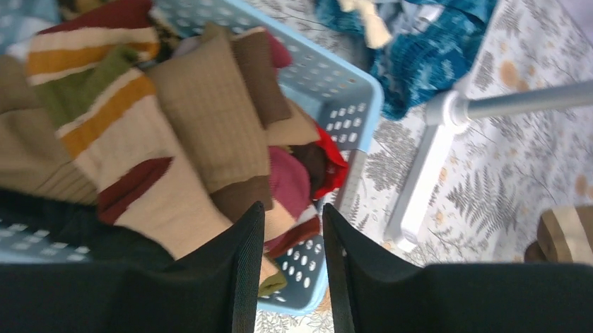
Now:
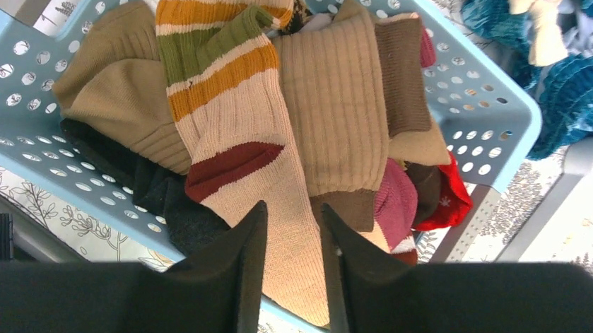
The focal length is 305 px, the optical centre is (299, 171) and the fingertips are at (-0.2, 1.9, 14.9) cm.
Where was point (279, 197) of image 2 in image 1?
[181, 200]
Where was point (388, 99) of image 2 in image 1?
[255, 100]
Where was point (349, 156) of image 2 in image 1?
[235, 152]
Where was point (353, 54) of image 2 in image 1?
[215, 70]
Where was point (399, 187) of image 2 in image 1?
[288, 167]
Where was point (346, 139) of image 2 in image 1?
[228, 139]
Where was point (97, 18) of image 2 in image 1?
out of view
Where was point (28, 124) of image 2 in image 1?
out of view
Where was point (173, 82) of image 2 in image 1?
[61, 124]
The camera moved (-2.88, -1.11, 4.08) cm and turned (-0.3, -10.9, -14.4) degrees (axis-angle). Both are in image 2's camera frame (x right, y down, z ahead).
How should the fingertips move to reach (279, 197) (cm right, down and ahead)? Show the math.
Match in image 1: (181, 200)
Lens distortion: small
With the camera's turn undone = (181, 200) rotated by (0.3, 10.9, 14.4) degrees = (240, 175)
Disparity in x = 240 − 279 = -39 px
Pixels from centre = 240 − 299 = -59 px
Depth = (focal length × move right − pixels from centre × move ahead) ÷ disparity = (305 × (-2.88) − (-59) × 4.08) ÷ (-39) = (-878.4 − (-240.72)) ÷ (-39) = -637.68 ÷ (-39) = 16.4 cm
Right of the camera = (x − centre x) × depth ÷ focal length = (279 − 299) × 16.4 ÷ 305 = -1.1 cm
Down from the camera = (y − centre y) × depth ÷ focal length = (197 − 171) × 16.4 ÷ 305 = 1.4 cm
Offset = (right, down, depth) − fingertips = (-1.1, 1.4, 16.4) − (-0.2, 1.9, 14.9) = (-0.9, -0.5, 1.5) cm
Between the fingers? maybe
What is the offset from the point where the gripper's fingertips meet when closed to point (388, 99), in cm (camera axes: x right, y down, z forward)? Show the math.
Match in image 1: (255, 100)
Lens distortion: small
With the camera's turn undone = (255, 100) rotated by (0.3, 10.9, 14.4) degrees = (332, 97)
Disparity in x = 332 − 388 = -56 px
Pixels from centre = 332 − 299 = 33 px
Depth = (focal length × move right − pixels from centre × move ahead) ÷ disparity = (305 × (-2.88) − 33 × 4.08) ÷ (-56) = (-878.4 − 134.64) ÷ (-56) = -1013.04 ÷ (-56) = 18.1 cm
Right of the camera = (x − centre x) × depth ÷ focal length = (388 − 299) × 18.1 ÷ 305 = 5.3 cm
Down from the camera = (y − centre y) × depth ÷ focal length = (99 − 171) × 18.1 ÷ 305 = -4.3 cm
Offset = (right, down, depth) − fingertips = (5.3, -4.3, 18.1) − (-0.2, 1.9, 14.9) = (5.5, -6.2, 3.2) cm
Between the fingers? no
